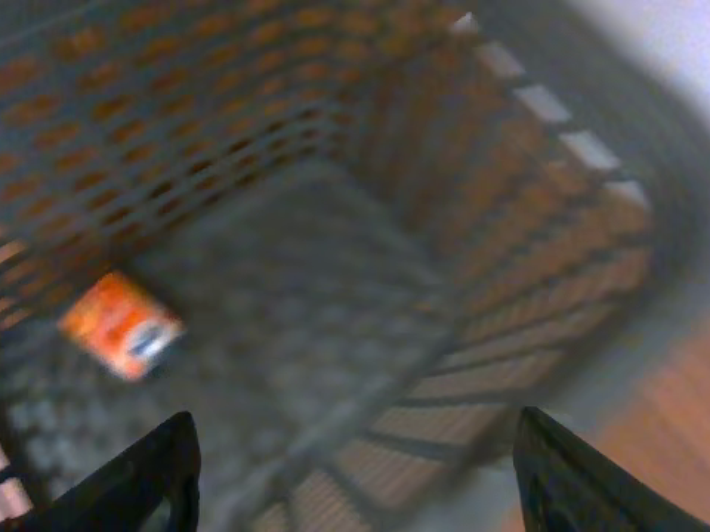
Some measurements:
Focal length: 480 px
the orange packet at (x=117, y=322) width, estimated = 7.7 cm.
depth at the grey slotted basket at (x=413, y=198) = 41.3 cm.
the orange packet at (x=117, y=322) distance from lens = 36.7 cm.
